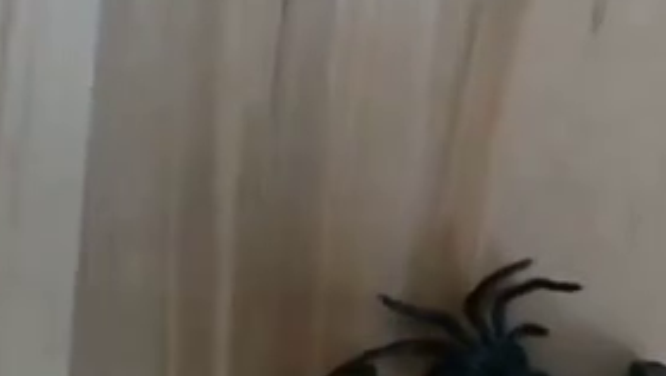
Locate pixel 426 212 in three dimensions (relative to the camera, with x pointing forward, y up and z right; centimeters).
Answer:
(10.3, -0.3, 1.3)

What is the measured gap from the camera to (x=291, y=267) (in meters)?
0.10

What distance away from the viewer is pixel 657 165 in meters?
0.10

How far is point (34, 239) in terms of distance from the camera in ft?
0.35

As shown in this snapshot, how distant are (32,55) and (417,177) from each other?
0.05 m

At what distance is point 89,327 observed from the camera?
0.354 feet

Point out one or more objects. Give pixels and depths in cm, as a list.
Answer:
- black spider [484,370]: 10.3 cm

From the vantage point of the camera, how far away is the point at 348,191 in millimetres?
104

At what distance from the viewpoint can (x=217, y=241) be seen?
0.346ft

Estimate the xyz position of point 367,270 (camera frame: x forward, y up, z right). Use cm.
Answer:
(10.4, -1.1, 0.5)

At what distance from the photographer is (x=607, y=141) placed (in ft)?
0.33

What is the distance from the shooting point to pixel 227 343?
0.349ft

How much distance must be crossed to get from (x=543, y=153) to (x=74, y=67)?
0.06 meters

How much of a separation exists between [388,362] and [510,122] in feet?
0.12

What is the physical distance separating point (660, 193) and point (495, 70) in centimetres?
2.8
